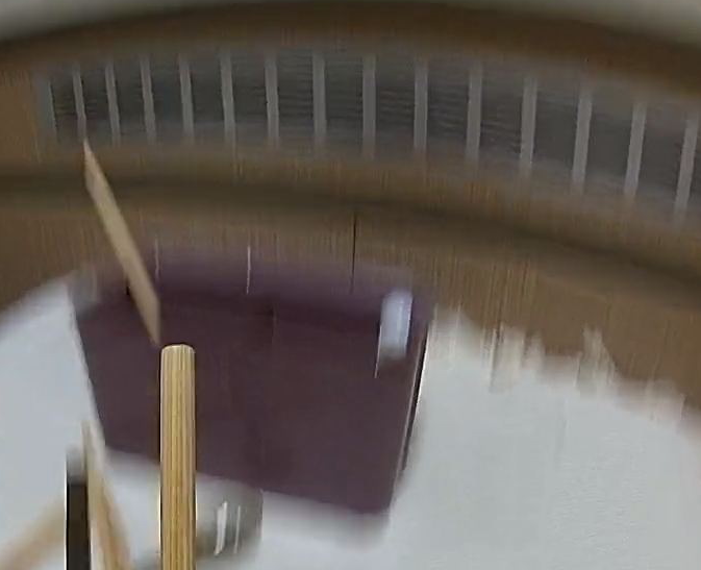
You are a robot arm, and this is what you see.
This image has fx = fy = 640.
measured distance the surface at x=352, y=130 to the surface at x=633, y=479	30.4 cm.
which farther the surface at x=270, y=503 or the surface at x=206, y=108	The surface at x=206, y=108.
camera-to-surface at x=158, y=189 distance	55.0 cm.
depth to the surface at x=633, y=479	37.6 cm.
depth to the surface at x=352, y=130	46.8 cm.
